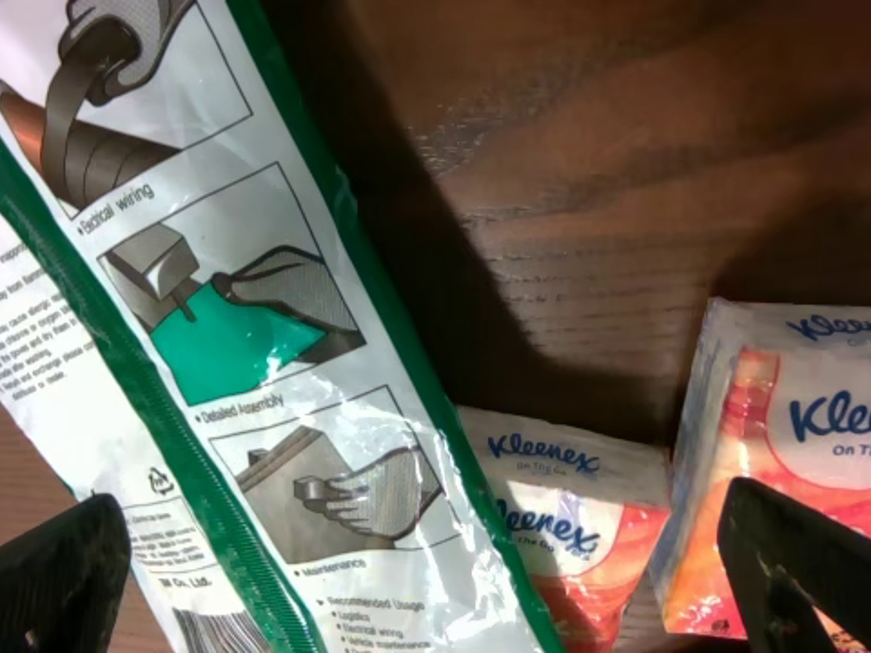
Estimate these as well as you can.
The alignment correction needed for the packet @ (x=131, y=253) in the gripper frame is 2.3 inches left and 1.4 inches up.
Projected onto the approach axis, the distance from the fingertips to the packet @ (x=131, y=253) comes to 1.7 inches.
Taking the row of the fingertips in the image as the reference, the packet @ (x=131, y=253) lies above it.
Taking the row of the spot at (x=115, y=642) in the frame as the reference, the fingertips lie above it.
